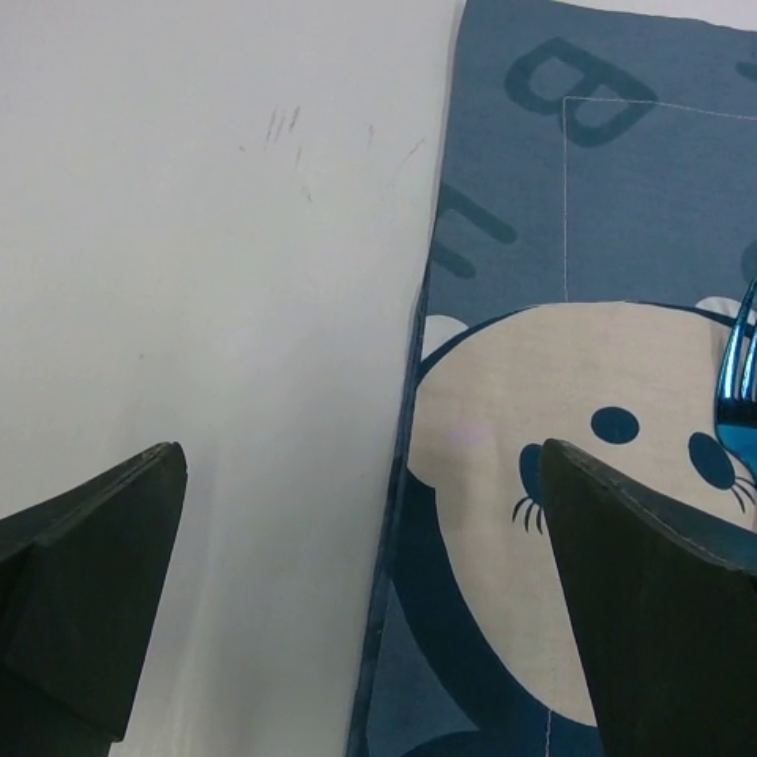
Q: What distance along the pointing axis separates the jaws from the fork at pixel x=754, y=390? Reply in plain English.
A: It's 4.6 cm.
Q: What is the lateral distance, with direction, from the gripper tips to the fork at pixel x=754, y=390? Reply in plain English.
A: Roughly 13.0 cm right.
